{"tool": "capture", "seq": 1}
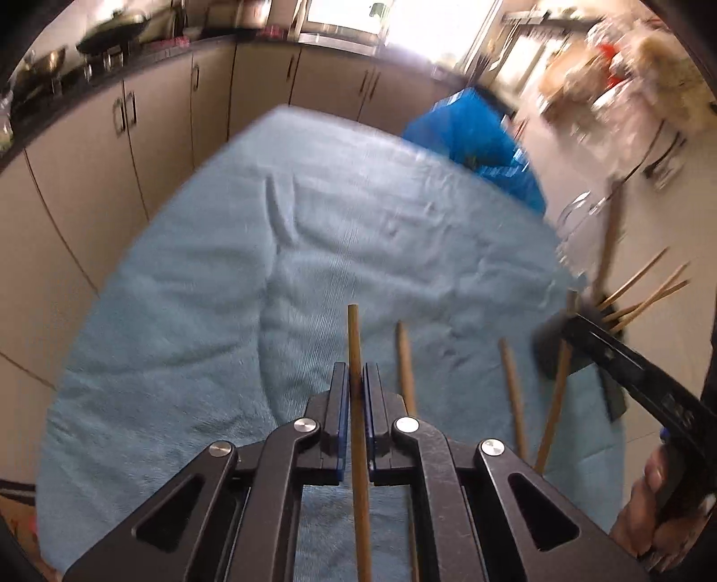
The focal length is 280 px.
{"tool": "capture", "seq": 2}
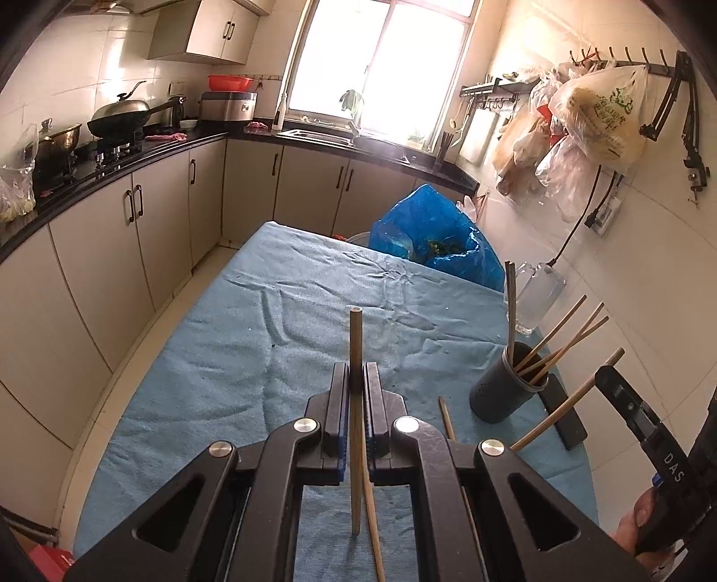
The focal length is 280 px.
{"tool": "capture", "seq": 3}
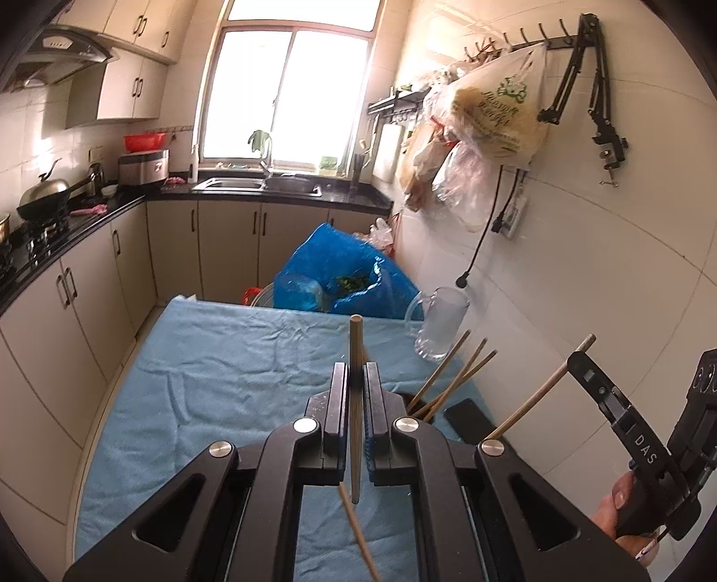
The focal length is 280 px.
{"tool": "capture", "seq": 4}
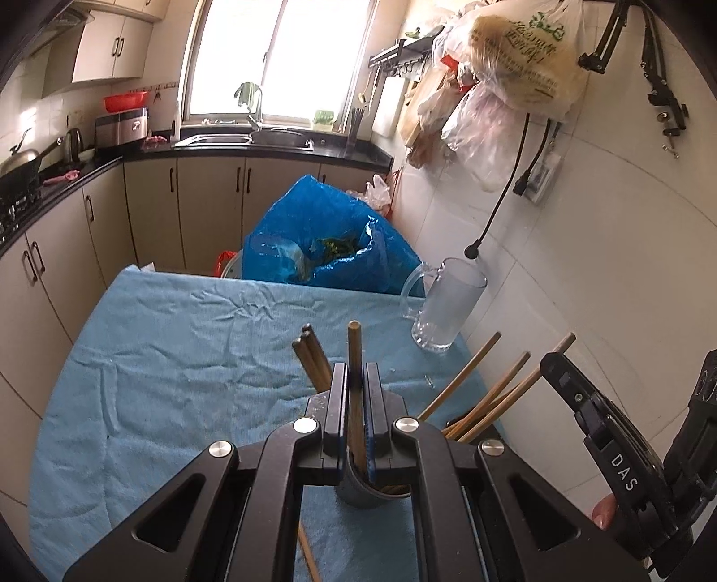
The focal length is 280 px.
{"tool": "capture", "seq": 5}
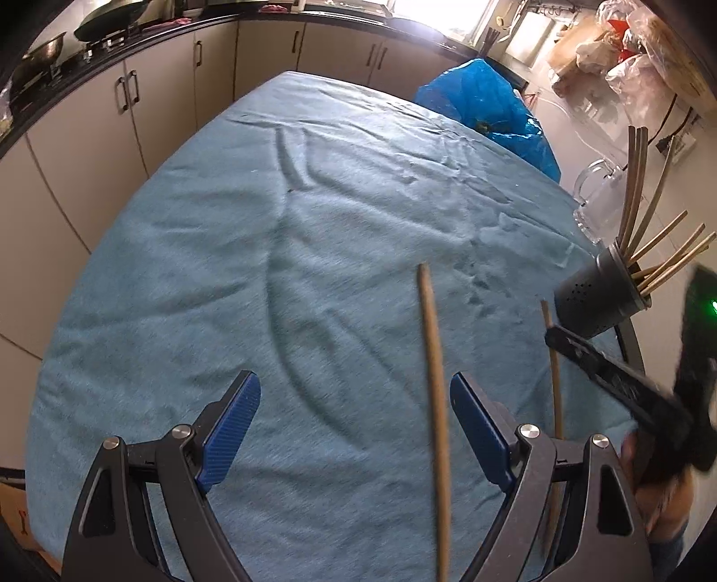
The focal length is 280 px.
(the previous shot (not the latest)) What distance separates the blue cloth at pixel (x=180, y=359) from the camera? 33.2cm
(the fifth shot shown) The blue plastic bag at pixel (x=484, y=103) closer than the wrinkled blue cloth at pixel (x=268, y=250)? No
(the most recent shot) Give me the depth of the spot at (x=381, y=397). 15.8cm
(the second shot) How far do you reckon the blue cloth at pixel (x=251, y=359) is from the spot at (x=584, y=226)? 87.0cm
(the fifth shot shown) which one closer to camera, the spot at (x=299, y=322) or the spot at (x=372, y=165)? The spot at (x=299, y=322)
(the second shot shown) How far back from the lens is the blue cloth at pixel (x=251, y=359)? 33.0cm
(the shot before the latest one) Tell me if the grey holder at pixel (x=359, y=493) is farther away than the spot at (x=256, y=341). No
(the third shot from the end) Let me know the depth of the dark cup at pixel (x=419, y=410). 36.1cm
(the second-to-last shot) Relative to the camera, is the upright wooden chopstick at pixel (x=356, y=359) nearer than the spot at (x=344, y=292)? Yes
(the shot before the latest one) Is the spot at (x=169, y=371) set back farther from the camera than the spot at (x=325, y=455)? Yes
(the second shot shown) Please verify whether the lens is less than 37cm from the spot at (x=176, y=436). Yes
